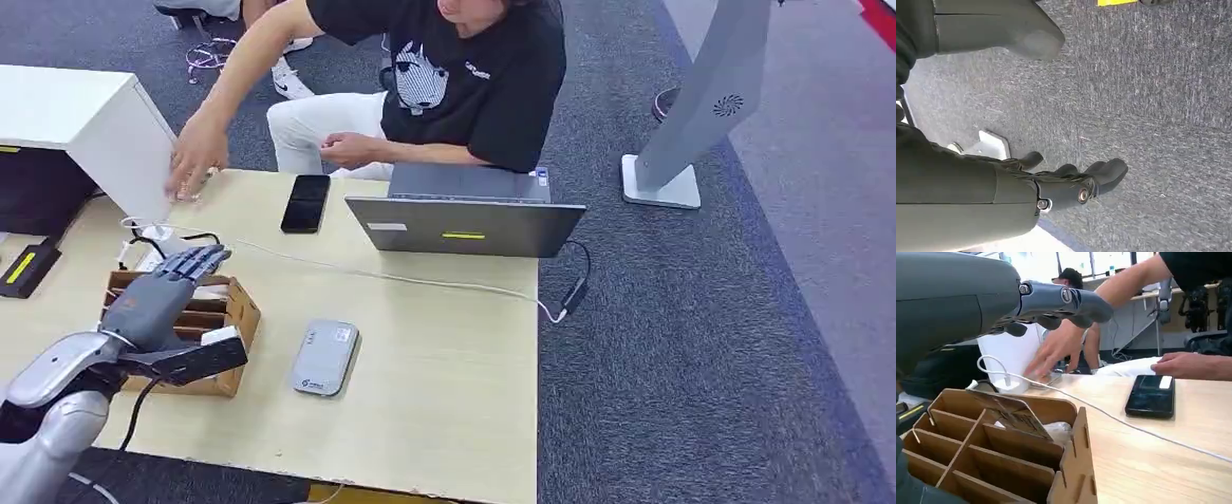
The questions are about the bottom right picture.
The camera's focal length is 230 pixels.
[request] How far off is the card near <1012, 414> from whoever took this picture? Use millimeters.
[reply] 171
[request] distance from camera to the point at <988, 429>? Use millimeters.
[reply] 226
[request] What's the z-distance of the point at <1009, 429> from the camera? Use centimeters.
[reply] 21.0
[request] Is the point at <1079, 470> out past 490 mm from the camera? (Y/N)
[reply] N
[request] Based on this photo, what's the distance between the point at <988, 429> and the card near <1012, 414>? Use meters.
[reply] 0.071
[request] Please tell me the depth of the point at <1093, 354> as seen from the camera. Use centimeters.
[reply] 217.1
